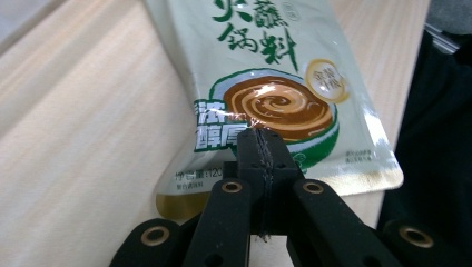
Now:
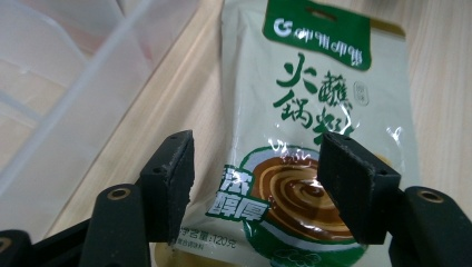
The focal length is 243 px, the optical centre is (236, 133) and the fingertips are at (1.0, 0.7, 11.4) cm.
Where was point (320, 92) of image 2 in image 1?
[255, 19]
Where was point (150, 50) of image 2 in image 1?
out of view
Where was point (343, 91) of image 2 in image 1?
[275, 13]
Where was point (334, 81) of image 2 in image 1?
[264, 6]
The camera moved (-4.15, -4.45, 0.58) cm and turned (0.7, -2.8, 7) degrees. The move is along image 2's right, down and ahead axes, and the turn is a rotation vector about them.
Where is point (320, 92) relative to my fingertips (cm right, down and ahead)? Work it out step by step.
Match in image 1: (255, 19)
Lens distortion: small
Corrected for the turn = (255, 19) rotated by (-0.7, 2.8, -7) degrees = (253, 20)
Parallax in y = 20 - 92 = -72 px
Pixels from centre = 20 - 133 = -113 px
Depth = (focal length × move down - pixels from centre × move ahead) / parallax = (243 × (-4.45) - (-113) × 0.58) / (-72) = (-1081.35 - (-65.54)) / (-72) = -1015.81 / (-72) = 14.1 cm
Right of the camera = (x - centre x) × depth / focal length = (320 - 236) × 14.1 / 243 = 4.9 cm
Down from the camera = (y - centre y) × depth / focal length = (92 - 133) × 14.1 / 243 = -2.4 cm
Offset = (right, down, depth) - fingertips = (4.9, -2.4, 14.1) - (1.0, 0.7, 11.4) = (3.9, -3.1, 2.7) cm
Is that point where the fingertips would close? no
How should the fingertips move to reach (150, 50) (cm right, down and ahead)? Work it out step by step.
Match in image 1: out of view, so can't triangulate
Depth ≈ 12.0 cm
Right of the camera = (x - centre x) × depth / focal length = (150 - 236) × 12.0 / 243 = -4.2 cm
Down from the camera = (y - centre y) × depth / focal length = (50 - 133) × 12.0 / 243 = -4.1 cm
Offset = (right, down, depth) - fingertips = (-4.2, -4.1, 12.0) - (1.0, 0.7, 11.4) = (-5.2, -4.8, 0.6) cm
Is that point where the fingertips would close? no
